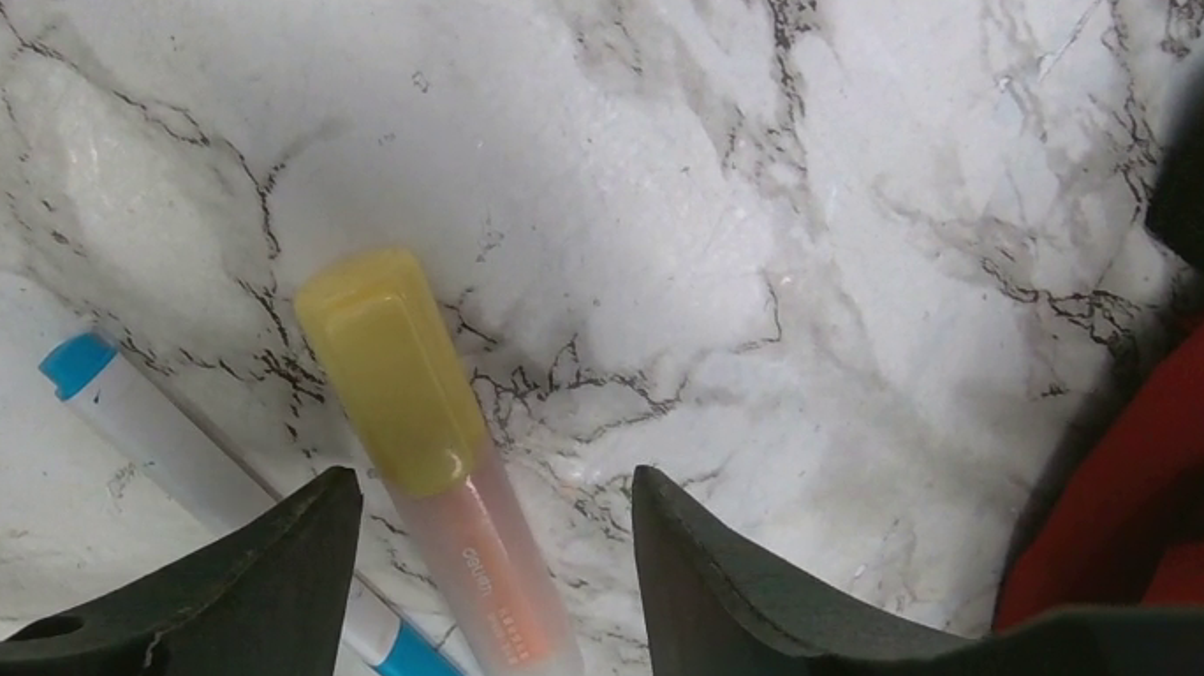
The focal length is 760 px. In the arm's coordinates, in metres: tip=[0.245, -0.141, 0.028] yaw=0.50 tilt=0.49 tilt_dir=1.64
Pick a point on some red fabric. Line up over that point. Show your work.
Red fabric: pixel (1164, 490)
Where the gripper would land: (486, 467)
Error right in the image ≈ 0.156 m
Error up in the image ≈ -0.016 m
Image right, in the arm's axes = (cos(yaw), sin(yaw)) = (cos(0.50), sin(0.50)) = (0.878, 0.479)
Image up, in the arm's axes = (-sin(yaw), cos(yaw)) = (-0.479, 0.878)
Move = error right · image right + error up · image up = 0.156 · (0.878, 0.479) + (-0.016) · (-0.479, 0.878) = (0.145, 0.061) m
Target = tip + move = (0.245, -0.141) + (0.145, 0.061) = (0.390, -0.080) m
Length of the move = √(0.145² + 0.061²) = 0.157 m
Already lined up (within 0.02 m)? 0.157 ≥ 0.02, so no
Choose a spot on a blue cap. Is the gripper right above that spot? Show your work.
Blue cap: pixel (418, 669)
Where the gripper would land: (486, 467)
Error right in the image ≈ -0.016 m
Error up in the image ≈ -0.056 m
Image right, in the arm's axes = (cos(yaw), sin(yaw)) = (cos(0.50), sin(0.50)) = (0.878, 0.479)
Image up, in the arm's axes = (-sin(yaw), cos(yaw)) = (-0.479, 0.878)
Move = error right · image right + error up · image up = -0.016 · (0.878, 0.479) + (-0.056) · (-0.479, 0.878) = (0.013, -0.057) m
Target = tip + move = (0.245, -0.141) + (0.013, -0.057) = (0.258, -0.198) m
Length of the move = √(0.013² + (-0.057)²) = 0.058 m
Lined up (within 0.02 m)? 0.058 ≥ 0.02, so no
